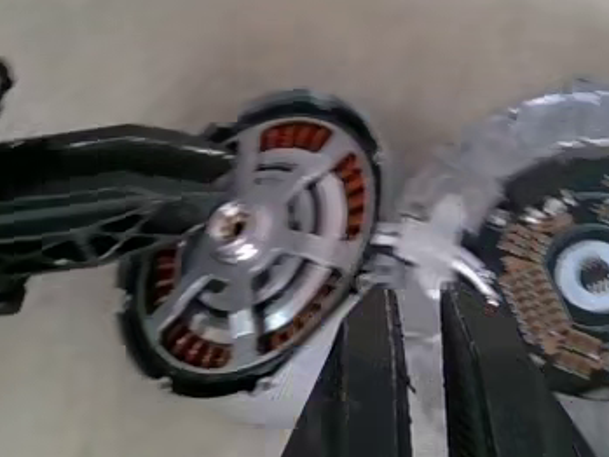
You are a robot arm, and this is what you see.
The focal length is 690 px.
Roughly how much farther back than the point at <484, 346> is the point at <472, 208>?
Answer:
0.073 m.
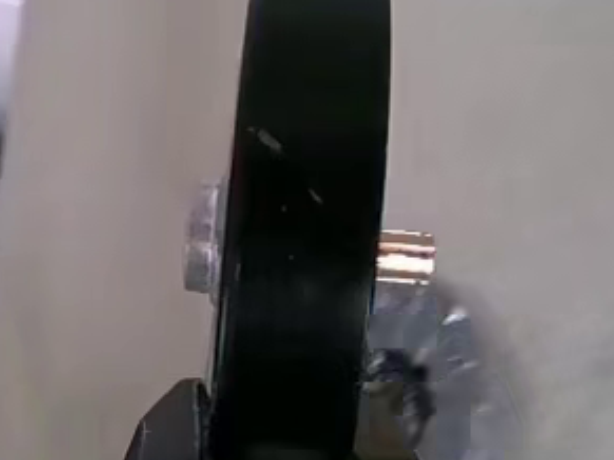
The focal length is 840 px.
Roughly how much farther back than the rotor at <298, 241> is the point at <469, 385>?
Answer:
0.159 m.
